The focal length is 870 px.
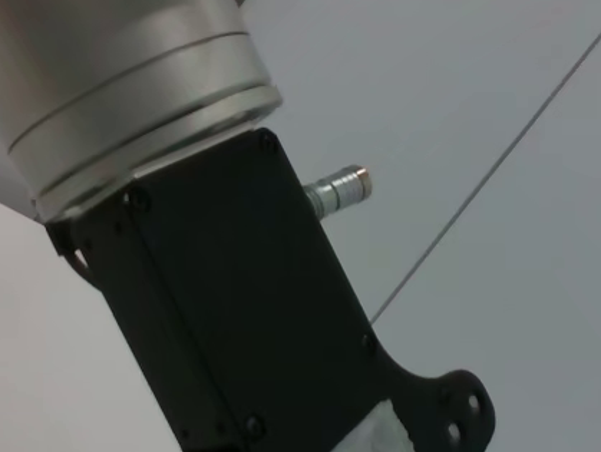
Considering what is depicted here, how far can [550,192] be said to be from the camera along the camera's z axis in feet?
1.585

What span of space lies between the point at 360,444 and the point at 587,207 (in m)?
0.372

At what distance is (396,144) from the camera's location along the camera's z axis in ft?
1.851

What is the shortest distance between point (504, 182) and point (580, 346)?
0.357ft

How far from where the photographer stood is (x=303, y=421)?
12.2 centimetres

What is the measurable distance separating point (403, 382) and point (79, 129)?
0.061m

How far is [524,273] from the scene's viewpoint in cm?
47.3

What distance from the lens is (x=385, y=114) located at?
580 millimetres

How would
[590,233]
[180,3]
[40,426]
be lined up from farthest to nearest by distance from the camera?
[590,233], [40,426], [180,3]

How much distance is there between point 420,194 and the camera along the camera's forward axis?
536 millimetres

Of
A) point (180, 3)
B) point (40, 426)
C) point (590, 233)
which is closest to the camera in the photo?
point (180, 3)

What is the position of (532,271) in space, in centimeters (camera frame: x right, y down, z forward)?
(12.5, 2.5, 47.1)

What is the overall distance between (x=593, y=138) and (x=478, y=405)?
37.0cm

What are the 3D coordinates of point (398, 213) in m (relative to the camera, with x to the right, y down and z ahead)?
(0.061, -0.008, 0.541)

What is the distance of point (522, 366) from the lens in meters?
0.453

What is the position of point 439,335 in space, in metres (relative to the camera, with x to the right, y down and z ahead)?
(0.078, 0.061, 0.489)

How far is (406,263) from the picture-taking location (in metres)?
0.522

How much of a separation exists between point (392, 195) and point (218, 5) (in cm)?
43.6

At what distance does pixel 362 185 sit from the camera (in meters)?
0.148

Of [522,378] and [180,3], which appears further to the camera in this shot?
[522,378]

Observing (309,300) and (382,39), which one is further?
(382,39)

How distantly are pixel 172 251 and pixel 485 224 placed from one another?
40.3cm
